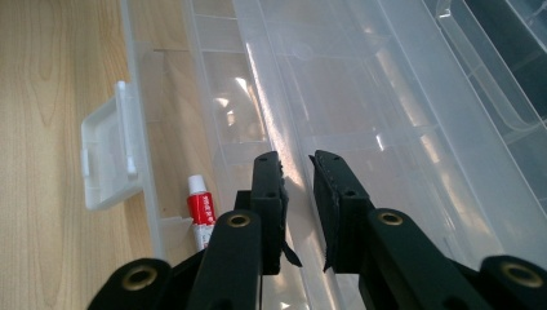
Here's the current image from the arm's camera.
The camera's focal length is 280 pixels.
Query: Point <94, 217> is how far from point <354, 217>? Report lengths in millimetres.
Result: approx. 218mm
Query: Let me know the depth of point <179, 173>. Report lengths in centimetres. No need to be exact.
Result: approx. 26cm
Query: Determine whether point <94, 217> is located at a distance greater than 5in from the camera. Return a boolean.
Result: true
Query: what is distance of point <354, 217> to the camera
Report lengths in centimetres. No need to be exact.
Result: approx. 8cm
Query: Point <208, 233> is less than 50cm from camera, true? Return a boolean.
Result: true
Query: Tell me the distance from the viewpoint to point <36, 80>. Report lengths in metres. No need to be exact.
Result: approx. 0.25m
